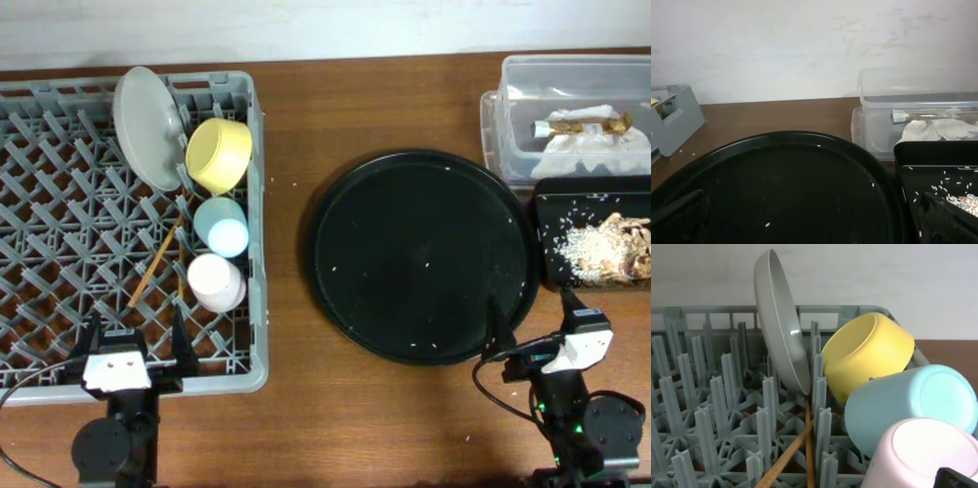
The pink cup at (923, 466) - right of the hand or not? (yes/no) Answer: yes
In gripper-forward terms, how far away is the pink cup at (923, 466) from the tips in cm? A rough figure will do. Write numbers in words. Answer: five centimetres
